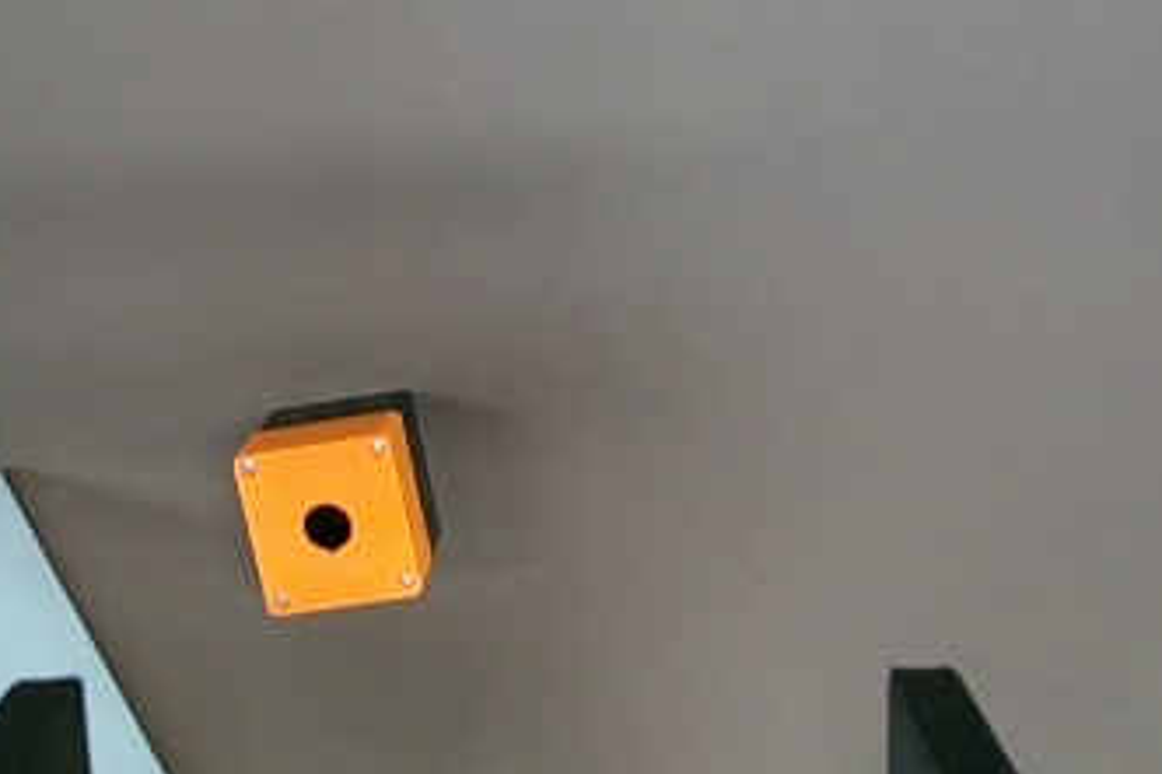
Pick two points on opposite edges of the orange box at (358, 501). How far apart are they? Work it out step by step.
Physical size ≈ 8.2 cm
Opposite edges: (245, 520), (428, 490)
Size in the image = √((428 - 245)² + (520 - 490)²) = 185 px
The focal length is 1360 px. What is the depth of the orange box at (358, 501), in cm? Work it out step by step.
Distance from the camera = focal length × physical size / size in the image = 1360 × 8.2 / 185 = 60.3 cm
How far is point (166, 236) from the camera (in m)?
0.643
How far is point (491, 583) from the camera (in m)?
0.668
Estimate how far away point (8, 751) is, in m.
0.130
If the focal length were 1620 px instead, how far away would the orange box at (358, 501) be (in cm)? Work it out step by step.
Distance from the camera = focal length × physical size / size in the image = 1620 × 8.2 / 185 = 71.8 cm
